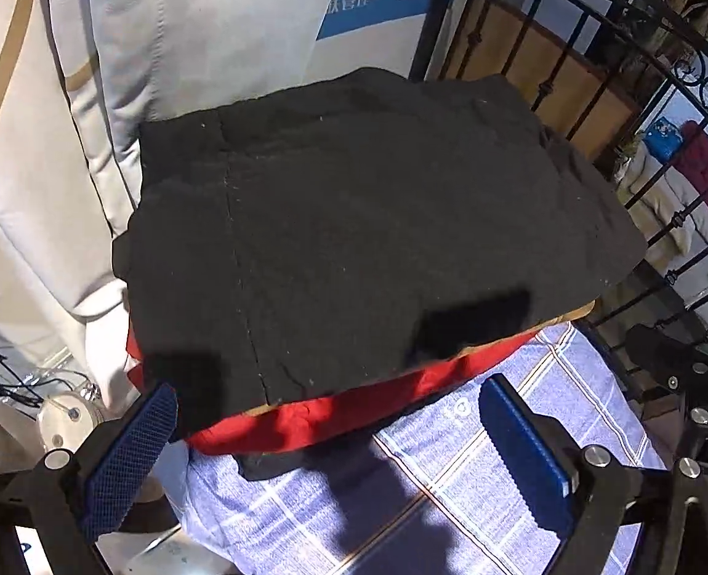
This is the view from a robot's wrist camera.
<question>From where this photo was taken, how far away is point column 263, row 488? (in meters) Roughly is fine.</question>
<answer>0.40 m</answer>
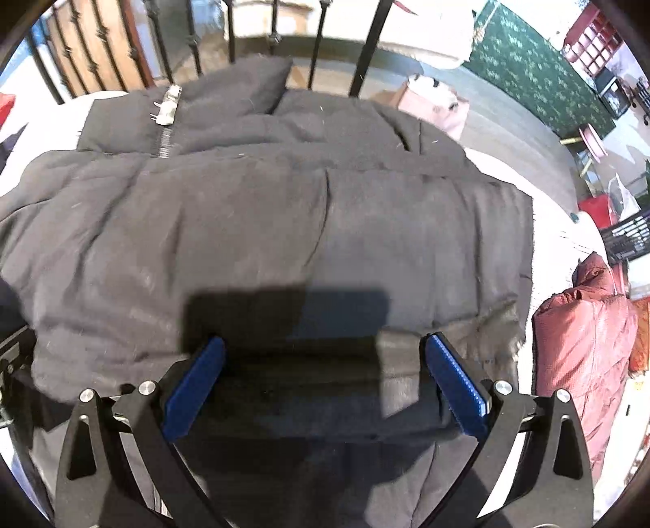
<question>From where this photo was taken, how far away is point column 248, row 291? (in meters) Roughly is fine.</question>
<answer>0.10 m</answer>
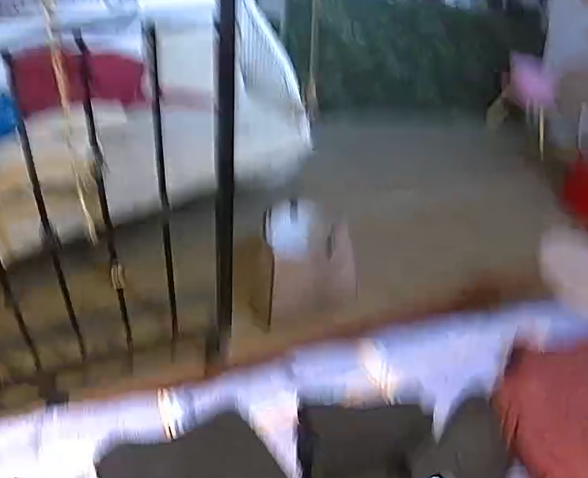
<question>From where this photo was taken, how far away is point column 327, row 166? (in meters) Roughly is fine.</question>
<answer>2.21 m</answer>
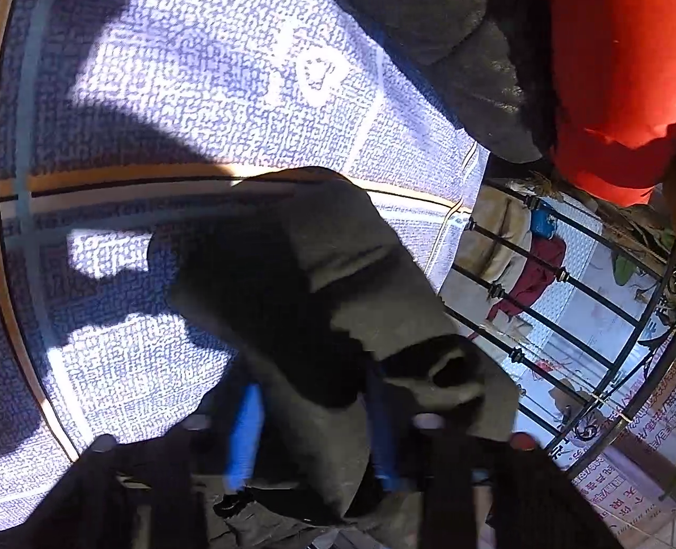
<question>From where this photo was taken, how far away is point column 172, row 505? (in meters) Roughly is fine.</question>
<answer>0.05 m</answer>
